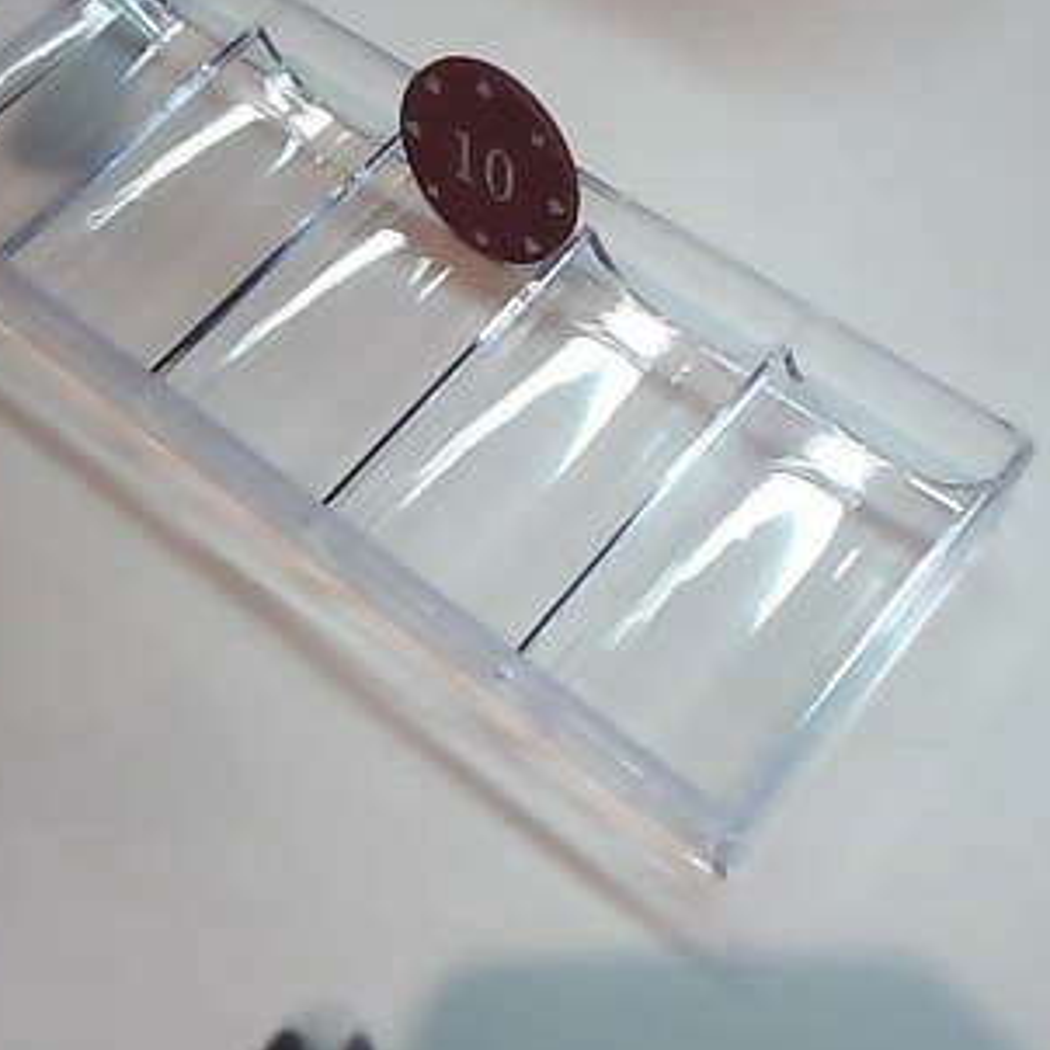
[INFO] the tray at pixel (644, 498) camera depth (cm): 25.8
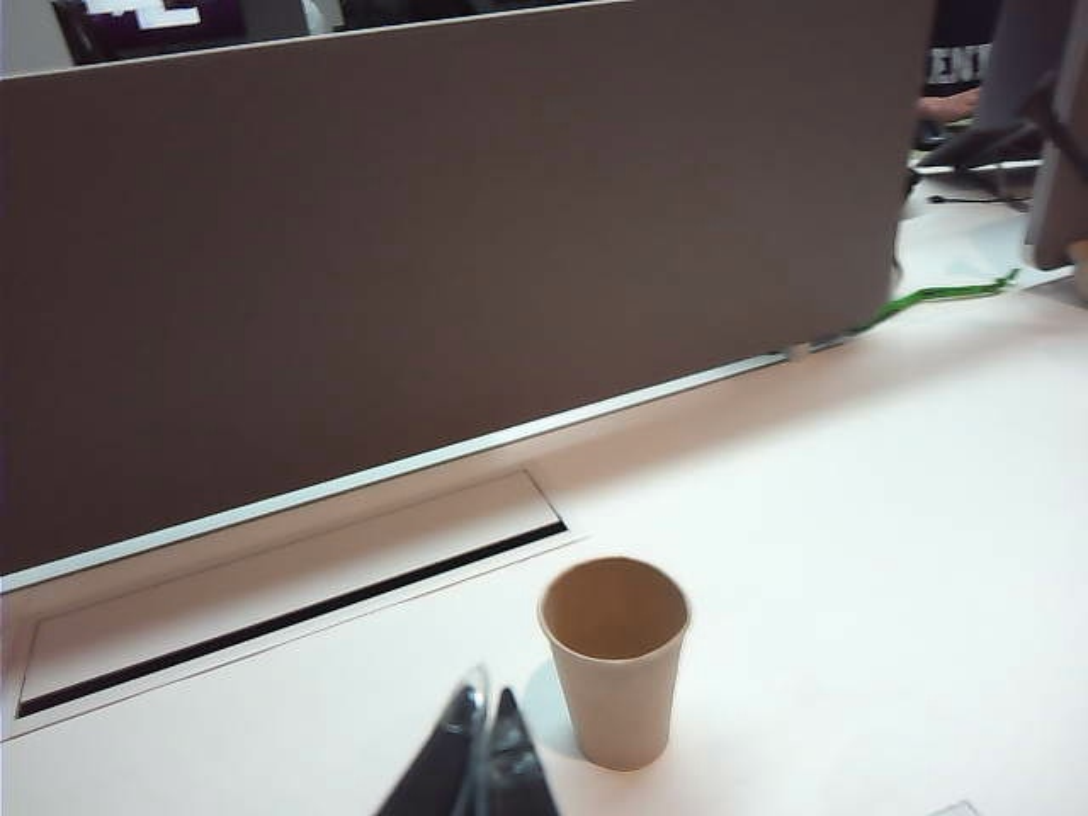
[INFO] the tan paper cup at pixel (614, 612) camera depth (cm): 42.6
